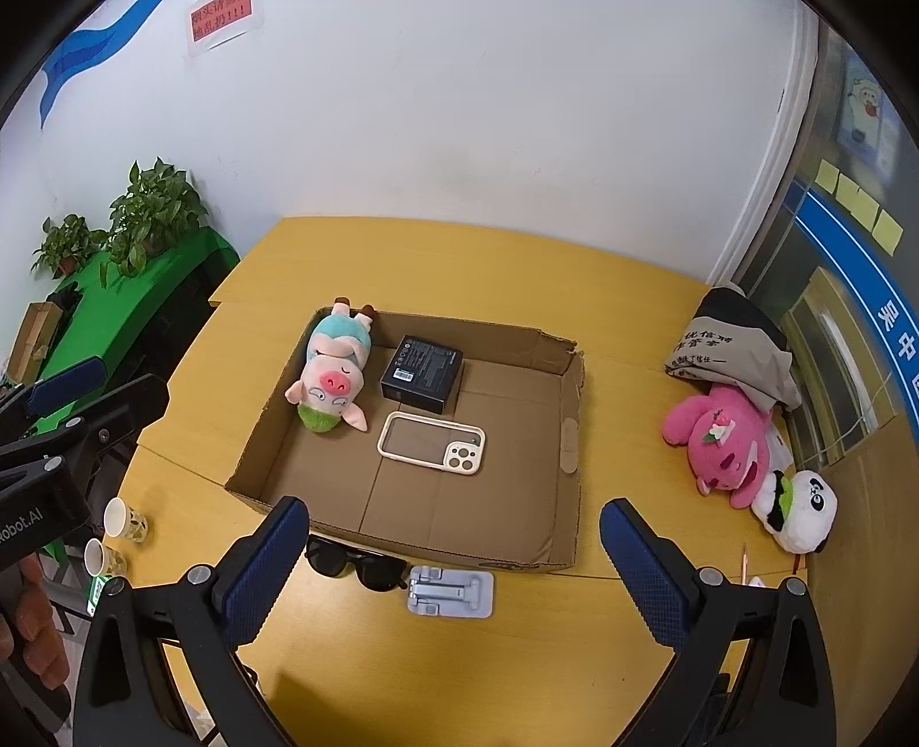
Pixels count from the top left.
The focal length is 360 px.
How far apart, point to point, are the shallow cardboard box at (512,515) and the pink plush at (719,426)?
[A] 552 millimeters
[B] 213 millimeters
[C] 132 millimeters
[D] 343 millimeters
[D] 343 millimeters
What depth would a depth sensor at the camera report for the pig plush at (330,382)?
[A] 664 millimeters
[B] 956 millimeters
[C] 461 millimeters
[C] 461 millimeters
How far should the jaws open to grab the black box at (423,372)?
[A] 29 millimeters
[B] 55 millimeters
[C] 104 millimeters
[C] 104 millimeters
